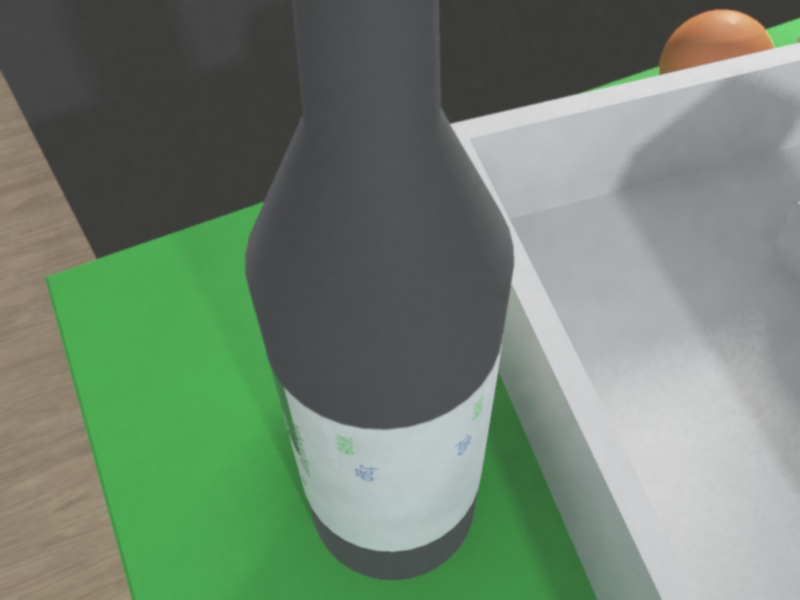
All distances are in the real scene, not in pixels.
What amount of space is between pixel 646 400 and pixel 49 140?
0.626m

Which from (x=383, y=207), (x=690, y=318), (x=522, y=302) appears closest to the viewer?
(x=383, y=207)

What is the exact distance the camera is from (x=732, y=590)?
0.365 meters

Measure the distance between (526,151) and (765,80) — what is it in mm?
136

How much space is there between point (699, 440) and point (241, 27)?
0.585m

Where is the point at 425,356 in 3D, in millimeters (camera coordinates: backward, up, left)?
(-219, -15, -7)

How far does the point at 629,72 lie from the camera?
109.7 cm

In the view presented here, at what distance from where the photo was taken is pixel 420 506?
304 millimetres

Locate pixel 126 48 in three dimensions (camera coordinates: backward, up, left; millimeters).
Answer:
(-762, 225, 245)

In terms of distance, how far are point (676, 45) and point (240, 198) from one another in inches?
23.13

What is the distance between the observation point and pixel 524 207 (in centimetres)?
47.8

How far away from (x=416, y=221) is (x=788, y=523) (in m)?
0.276

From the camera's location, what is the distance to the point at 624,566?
32.2cm

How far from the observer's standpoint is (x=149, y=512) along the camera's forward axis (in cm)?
39.1

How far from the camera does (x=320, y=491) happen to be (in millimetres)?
312

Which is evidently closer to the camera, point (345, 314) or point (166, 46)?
point (345, 314)

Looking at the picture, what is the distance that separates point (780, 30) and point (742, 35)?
125 mm

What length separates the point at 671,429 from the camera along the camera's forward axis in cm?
40.8

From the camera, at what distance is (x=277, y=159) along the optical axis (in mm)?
948

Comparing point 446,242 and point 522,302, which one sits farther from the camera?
point 522,302

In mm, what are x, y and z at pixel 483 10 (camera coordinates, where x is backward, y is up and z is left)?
(-909, 309, -89)

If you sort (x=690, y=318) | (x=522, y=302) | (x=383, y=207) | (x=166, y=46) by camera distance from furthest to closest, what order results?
(x=166, y=46) → (x=690, y=318) → (x=522, y=302) → (x=383, y=207)
